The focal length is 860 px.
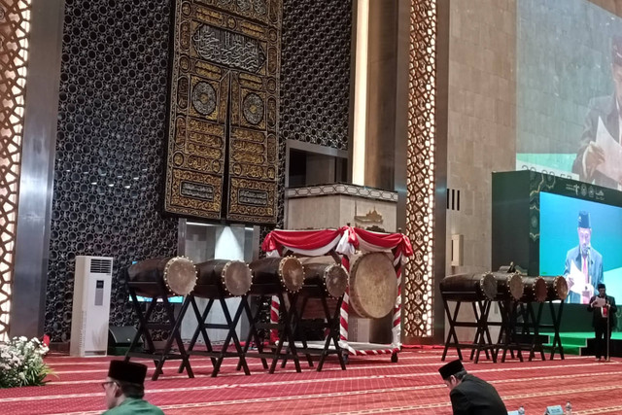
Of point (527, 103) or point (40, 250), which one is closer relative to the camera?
point (40, 250)

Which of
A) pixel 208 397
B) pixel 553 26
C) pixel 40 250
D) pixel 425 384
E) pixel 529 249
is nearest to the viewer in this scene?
pixel 208 397

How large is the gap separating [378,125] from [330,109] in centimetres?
90

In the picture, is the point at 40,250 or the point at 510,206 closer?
the point at 40,250

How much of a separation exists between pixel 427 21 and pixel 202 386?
8.94 meters

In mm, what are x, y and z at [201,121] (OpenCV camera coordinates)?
(-1356, -1060, 10703)

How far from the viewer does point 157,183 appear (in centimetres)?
1034

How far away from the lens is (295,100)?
39.6ft

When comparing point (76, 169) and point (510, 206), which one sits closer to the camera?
point (76, 169)

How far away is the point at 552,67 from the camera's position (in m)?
16.5

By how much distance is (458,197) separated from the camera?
554 inches

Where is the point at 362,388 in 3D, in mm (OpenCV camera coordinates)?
(408, 1418, 6770)

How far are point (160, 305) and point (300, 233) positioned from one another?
6.42 ft

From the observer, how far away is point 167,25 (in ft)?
34.7

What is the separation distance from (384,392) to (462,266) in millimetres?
7353

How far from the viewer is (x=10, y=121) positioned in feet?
29.6

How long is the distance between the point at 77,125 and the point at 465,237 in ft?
22.8

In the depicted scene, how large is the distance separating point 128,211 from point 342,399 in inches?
192

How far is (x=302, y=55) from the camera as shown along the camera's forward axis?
12227mm

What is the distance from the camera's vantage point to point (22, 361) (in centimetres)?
623

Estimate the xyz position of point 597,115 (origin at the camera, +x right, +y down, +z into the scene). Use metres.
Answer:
(5.94, -1.92, 17.91)

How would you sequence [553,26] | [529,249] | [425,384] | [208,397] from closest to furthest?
[208,397] → [425,384] → [529,249] → [553,26]

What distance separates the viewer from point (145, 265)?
7309mm
